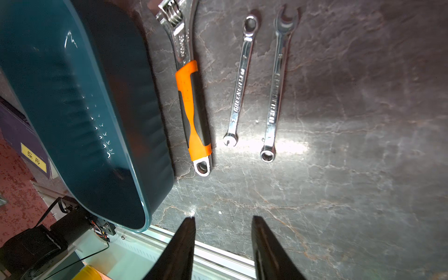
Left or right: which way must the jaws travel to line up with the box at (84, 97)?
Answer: Left.
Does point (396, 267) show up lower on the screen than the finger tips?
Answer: Yes.
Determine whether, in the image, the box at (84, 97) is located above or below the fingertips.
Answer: Above.
